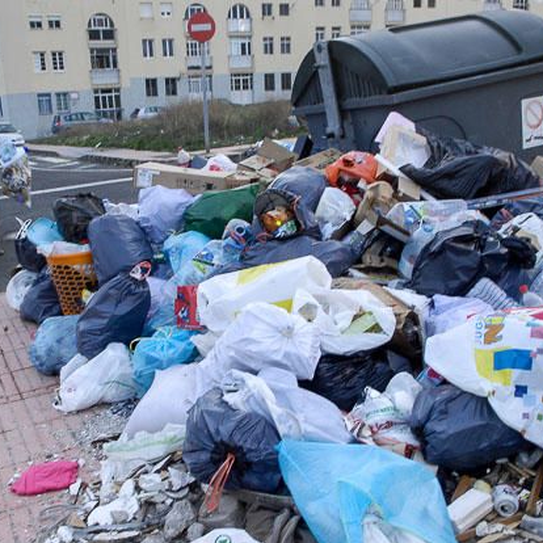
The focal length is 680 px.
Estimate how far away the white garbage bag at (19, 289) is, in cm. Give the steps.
Opposite edges: (28, 270), (8, 305)
True span ≈ 32.7 cm
Span in pixels = √((28 - 8)² + (305 - 270)²) = 40 px
Distance = focal length · true span / span in pixels = 680 · 32.7 / 40 = 555.9 cm
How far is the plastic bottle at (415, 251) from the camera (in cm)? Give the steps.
Opposite edges: (431, 221), (400, 276)
True span ≈ 36.8 cm
Span in pixels = √((431 - 400)² + (276 - 221)²) = 63 px
Distance = focal length · true span / span in pixels = 680 · 36.8 / 63 = 397.2 cm
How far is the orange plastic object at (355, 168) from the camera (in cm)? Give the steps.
Opposite edges: (323, 170), (379, 166)
True span ≈ 39.3 cm
Span in pixels = √((379 - 323)² + (170 - 166)²) = 56 px
Distance = focal length · true span / span in pixels = 680 · 39.3 / 56 = 477.2 cm
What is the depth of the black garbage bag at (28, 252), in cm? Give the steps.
Opposite edges: (15, 238), (40, 271)
True span ≈ 32.5 cm
Span in pixels = √((40 - 15)² + (271 - 238)²) = 41 px
Distance = focal length · true span / span in pixels = 680 · 32.5 / 41 = 539.0 cm
